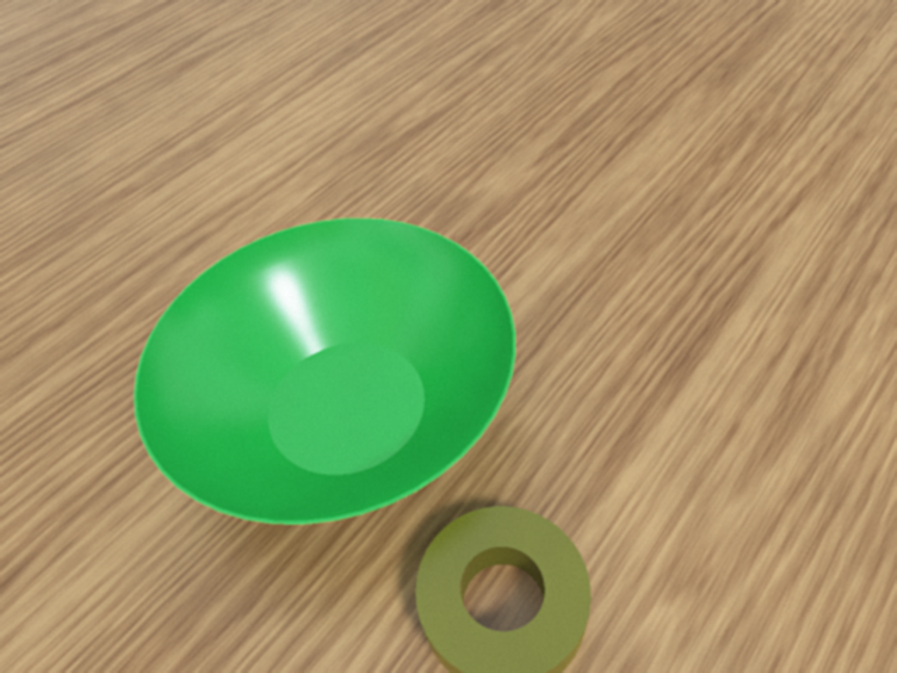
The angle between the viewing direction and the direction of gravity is 40°.
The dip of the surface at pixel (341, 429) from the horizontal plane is 0°.
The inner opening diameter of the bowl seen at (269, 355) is 16 cm.
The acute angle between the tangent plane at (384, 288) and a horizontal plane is 44°.
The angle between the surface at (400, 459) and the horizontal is 39°.
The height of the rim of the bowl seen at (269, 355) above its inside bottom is 5 cm.
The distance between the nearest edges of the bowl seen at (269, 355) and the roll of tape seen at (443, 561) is 2 cm.
